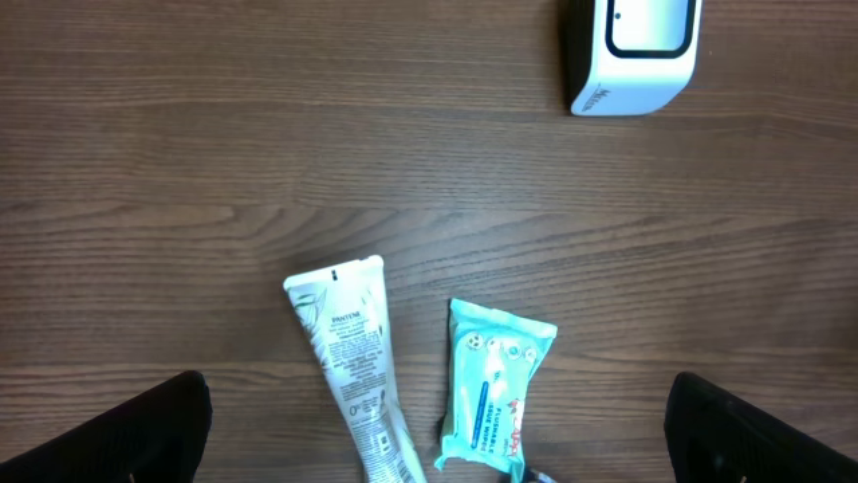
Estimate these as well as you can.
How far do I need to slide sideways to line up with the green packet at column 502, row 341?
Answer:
Right by 5.7 centimetres
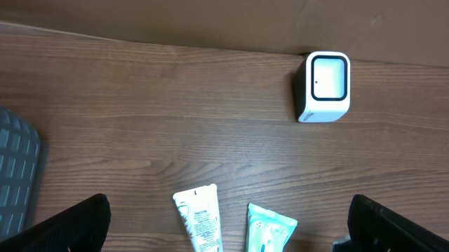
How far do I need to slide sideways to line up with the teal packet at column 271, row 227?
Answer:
Right by 8.0 centimetres
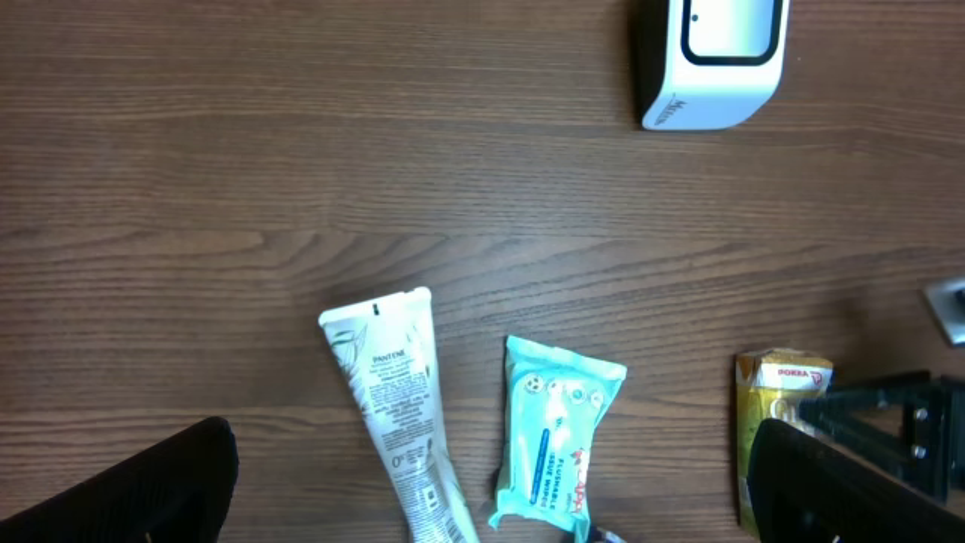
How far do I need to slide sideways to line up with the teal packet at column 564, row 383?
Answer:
Right by 5.7 centimetres
